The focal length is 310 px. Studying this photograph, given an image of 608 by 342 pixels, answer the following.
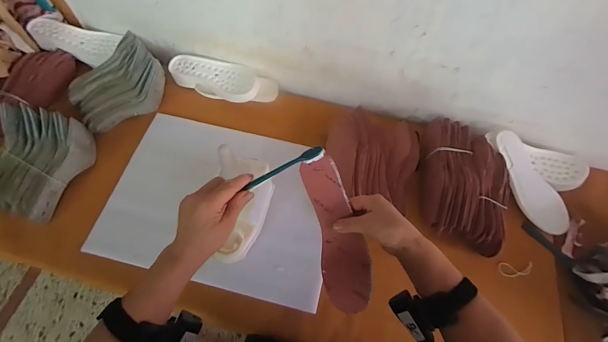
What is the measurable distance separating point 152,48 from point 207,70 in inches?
7.15

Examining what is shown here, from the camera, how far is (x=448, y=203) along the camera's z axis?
2.159 ft

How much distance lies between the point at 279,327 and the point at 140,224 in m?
0.394

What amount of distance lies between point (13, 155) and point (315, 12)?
71.7 centimetres

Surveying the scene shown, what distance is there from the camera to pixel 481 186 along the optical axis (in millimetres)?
676

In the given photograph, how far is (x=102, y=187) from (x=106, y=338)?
511 millimetres

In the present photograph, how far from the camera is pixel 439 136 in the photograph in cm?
73.4

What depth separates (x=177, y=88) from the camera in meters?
0.848

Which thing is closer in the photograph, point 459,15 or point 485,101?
point 459,15

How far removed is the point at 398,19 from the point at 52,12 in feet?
2.994

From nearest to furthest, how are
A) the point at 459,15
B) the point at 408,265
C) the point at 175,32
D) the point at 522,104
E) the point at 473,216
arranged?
the point at 408,265, the point at 459,15, the point at 473,216, the point at 522,104, the point at 175,32

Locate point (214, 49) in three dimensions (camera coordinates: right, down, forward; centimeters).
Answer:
(-23.3, -31.5, 80.8)

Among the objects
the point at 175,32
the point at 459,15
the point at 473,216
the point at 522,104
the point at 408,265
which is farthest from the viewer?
the point at 175,32

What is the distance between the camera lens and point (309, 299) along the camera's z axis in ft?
2.056

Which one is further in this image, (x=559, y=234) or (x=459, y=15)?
(x=559, y=234)

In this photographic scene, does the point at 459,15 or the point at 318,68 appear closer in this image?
the point at 459,15

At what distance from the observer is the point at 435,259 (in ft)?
1.279

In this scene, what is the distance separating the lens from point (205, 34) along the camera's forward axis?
2.547 ft

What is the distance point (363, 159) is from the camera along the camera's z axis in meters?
0.710

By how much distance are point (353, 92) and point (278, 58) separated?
209mm

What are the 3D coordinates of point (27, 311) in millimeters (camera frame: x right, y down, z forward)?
(-1061, 540, 1197)

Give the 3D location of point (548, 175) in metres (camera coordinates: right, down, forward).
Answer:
(0.587, 0.010, 0.750)

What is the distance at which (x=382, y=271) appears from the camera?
2.024ft
